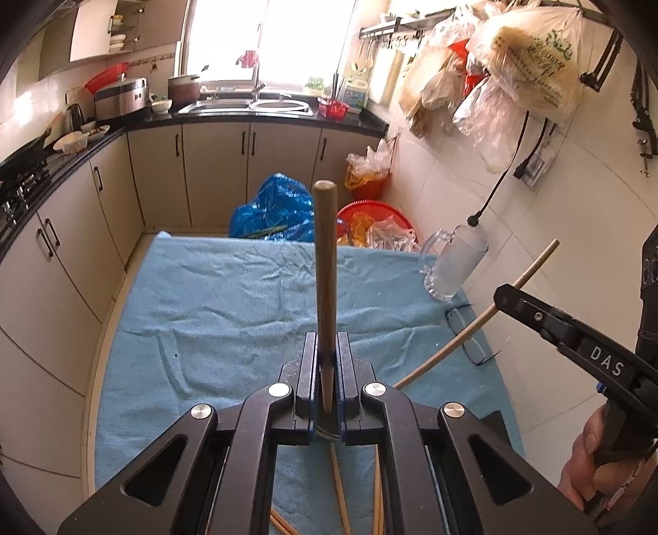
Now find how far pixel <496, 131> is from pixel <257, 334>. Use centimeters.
70.4 cm.
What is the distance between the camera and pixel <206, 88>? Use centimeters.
124.1 cm.
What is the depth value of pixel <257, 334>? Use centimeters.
36.8 cm.
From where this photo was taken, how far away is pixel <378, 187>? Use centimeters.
117.3 cm.
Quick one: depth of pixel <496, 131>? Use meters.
0.453 m.
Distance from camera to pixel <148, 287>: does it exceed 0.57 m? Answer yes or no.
No.
